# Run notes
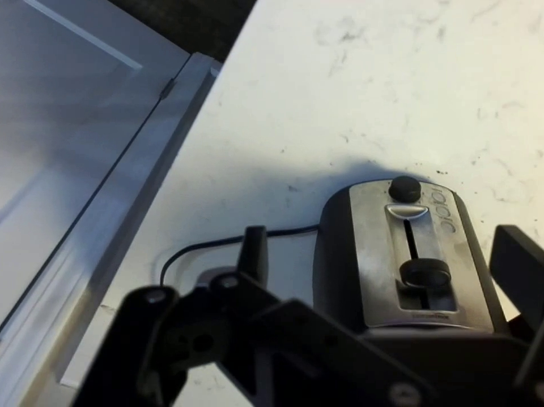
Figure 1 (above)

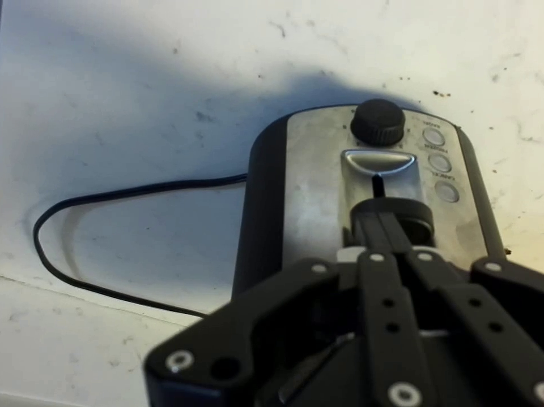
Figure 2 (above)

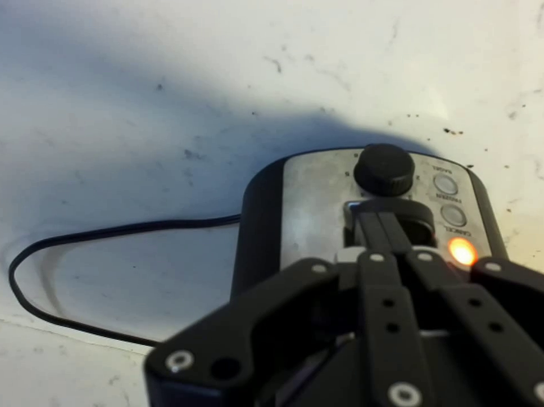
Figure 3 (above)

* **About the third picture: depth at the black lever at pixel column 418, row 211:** 19 cm
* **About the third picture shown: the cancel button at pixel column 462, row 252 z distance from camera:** 18 cm
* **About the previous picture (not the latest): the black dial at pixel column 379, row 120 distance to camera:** 21 cm
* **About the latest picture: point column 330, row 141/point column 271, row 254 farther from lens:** point column 330, row 141
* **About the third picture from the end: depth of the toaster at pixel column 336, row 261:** 35 cm
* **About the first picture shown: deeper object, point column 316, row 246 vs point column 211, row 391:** point column 211, row 391
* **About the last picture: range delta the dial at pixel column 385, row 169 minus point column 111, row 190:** -10 cm
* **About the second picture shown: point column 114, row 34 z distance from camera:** 24 cm
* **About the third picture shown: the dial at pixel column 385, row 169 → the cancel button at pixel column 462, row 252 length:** 5 cm
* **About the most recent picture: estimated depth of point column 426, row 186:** 20 cm
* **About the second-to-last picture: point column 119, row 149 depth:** 31 cm
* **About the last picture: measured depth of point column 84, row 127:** 25 cm
